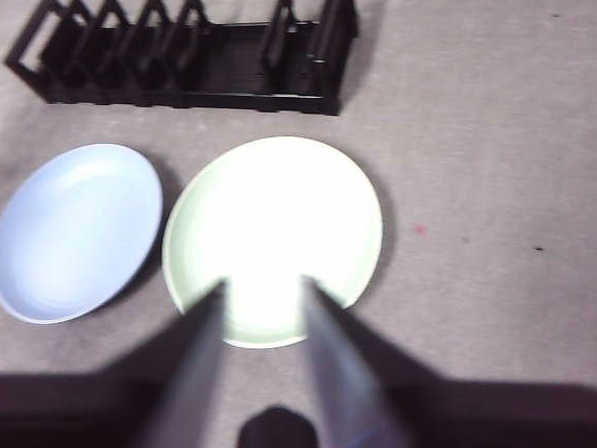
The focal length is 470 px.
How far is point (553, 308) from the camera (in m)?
0.34
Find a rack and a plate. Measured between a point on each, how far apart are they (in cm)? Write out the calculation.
Rack: pixel (282, 63), depth: about 52.1 cm
Plate: pixel (74, 233), depth: about 50.9 cm
Difference across the image: about 29.4 cm
Depth difference = 52.1 - 50.9 = 1.2 cm
Straight-line distance = sqrt(difference across the image^2 + depth difference^2) = sqrt(29.4^2 + 1.2^2) = 29.4 cm
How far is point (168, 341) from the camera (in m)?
0.09
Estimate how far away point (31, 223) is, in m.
0.52
